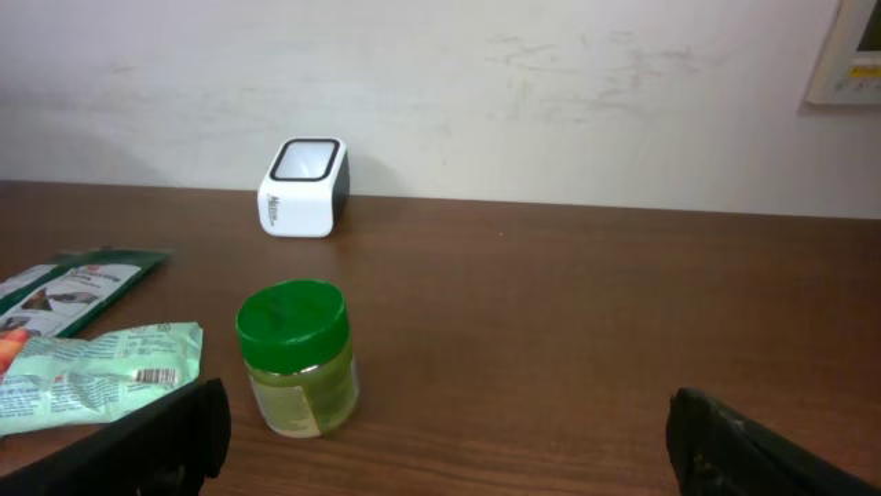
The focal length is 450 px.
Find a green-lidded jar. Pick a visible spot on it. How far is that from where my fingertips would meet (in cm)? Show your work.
Where the fingertips would meet: at (435, 410), depth: about 9.5 cm
Green-lidded jar: at (292, 318), depth: about 26.4 cm
Ahead = object depth - fingertip depth = 26.4 - 9.5 = 16.9 cm
Right of the fingertips: about -8.5 cm
Down from the fingertips: about 0.8 cm
Distance = sqrt(ahead^2 + right^2 + down^2) = sqrt(16.9^2 + (-8.5)^2 + 0.8^2) = 18.9 cm
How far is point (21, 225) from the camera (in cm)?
58.9
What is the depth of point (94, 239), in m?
0.549
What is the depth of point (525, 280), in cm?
45.4
